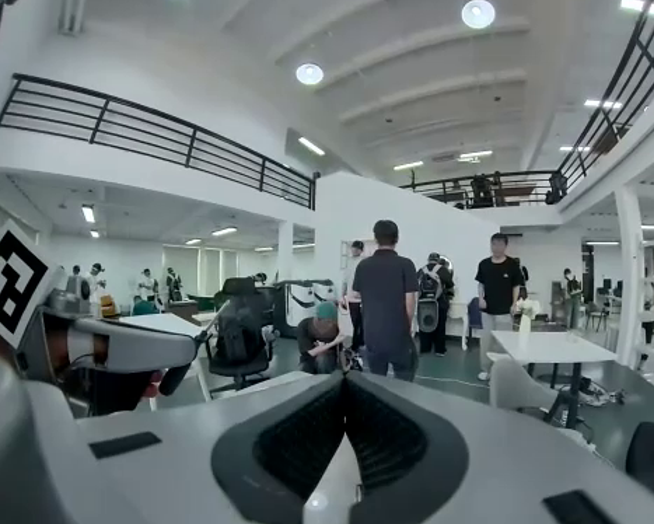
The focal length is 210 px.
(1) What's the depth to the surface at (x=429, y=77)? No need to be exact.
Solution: Roughly 395 cm.
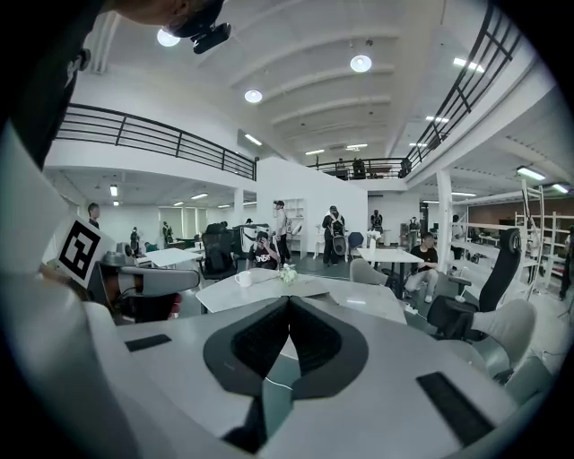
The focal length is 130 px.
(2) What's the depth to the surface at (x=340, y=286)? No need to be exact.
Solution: Roughly 87 cm.
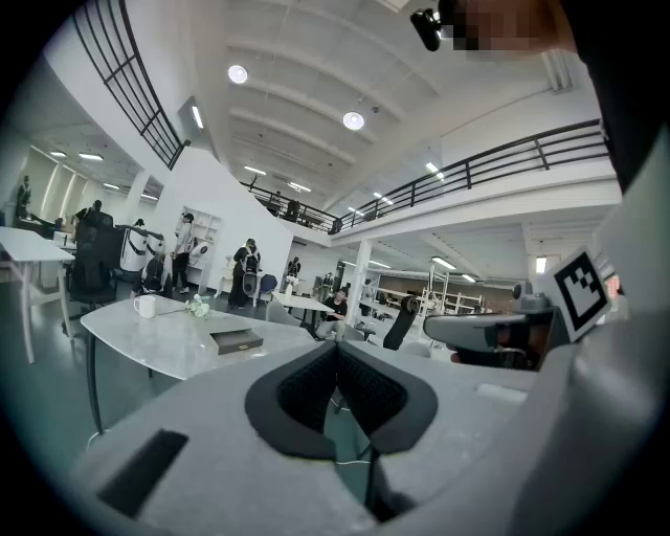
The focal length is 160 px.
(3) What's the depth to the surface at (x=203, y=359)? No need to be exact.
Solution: Roughly 46 cm.
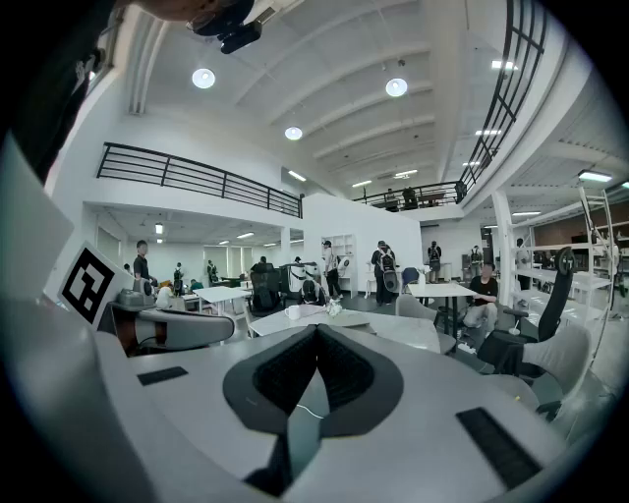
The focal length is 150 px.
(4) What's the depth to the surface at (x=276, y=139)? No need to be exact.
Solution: Roughly 478 cm.
